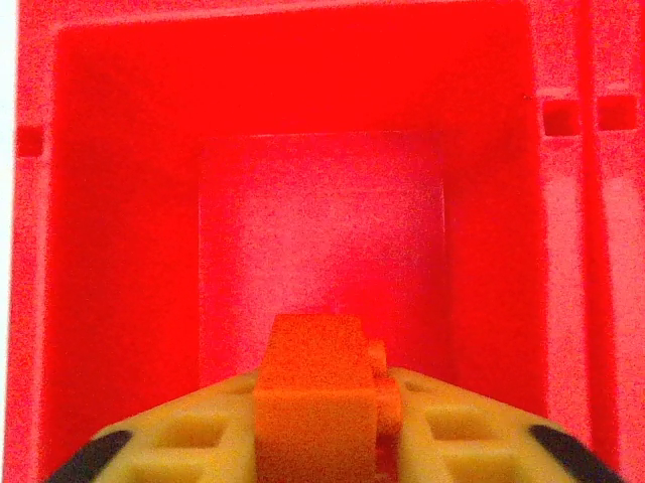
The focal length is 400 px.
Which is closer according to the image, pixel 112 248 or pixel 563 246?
pixel 563 246

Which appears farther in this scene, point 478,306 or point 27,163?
point 478,306

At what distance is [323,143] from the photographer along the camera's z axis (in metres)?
0.154

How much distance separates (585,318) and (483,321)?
0.038 metres

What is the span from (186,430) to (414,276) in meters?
0.099

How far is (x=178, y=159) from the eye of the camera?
0.140m

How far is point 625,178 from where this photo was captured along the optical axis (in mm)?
75

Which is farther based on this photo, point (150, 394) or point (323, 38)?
point (150, 394)

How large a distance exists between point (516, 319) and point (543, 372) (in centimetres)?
1.5

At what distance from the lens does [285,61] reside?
0.333 feet

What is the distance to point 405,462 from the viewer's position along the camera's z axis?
0.216 ft

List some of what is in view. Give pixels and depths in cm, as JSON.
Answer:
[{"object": "small orange lego", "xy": [307, 387], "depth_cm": 6.4}]

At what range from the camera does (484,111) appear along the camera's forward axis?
0.335 ft

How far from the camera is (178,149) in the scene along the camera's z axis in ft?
0.459

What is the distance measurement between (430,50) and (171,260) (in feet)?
0.337

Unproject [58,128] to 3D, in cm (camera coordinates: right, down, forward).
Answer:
(-5.9, -2.5, 8.8)

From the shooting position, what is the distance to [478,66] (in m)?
0.096

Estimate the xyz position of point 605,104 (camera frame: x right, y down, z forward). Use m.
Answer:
(0.055, -0.027, 0.076)
